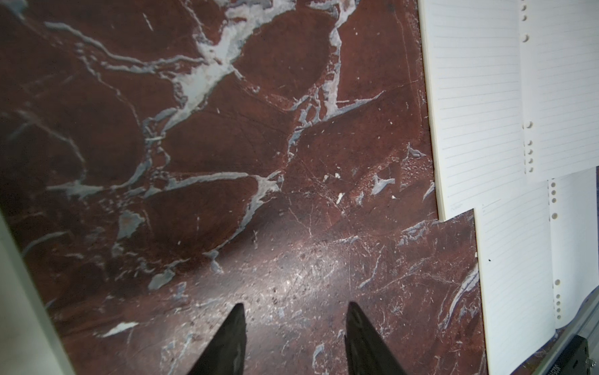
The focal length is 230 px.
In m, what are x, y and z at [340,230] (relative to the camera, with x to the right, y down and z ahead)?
(0.029, 0.029, 0.165)

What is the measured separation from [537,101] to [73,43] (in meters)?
0.415

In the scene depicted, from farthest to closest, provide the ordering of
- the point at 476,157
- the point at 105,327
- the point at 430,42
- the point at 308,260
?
the point at 476,157 → the point at 430,42 → the point at 308,260 → the point at 105,327

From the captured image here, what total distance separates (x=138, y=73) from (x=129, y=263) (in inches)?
3.52

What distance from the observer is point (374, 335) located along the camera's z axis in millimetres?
76

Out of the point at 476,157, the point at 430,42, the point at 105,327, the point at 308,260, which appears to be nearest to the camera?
the point at 105,327

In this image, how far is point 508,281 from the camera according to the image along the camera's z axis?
262 mm

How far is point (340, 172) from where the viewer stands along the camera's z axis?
0.162 meters

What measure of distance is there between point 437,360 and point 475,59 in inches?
10.64

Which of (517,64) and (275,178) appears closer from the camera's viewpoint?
(275,178)

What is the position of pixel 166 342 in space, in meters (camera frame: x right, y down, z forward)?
(-0.072, 0.078, 0.121)

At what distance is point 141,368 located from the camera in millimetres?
117

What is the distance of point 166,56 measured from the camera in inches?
4.48

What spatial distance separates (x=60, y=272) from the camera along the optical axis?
0.101 meters

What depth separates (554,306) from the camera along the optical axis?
312 mm

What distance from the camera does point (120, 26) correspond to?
0.105 m

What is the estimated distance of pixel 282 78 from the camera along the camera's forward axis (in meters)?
0.140

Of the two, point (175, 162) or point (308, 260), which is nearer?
point (175, 162)

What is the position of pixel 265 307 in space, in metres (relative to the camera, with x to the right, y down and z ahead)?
(-0.022, 0.071, 0.144)

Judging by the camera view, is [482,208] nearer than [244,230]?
No

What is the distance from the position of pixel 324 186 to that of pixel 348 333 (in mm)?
86

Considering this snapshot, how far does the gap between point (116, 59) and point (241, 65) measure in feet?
0.197

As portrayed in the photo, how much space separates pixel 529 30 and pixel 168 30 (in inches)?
14.13
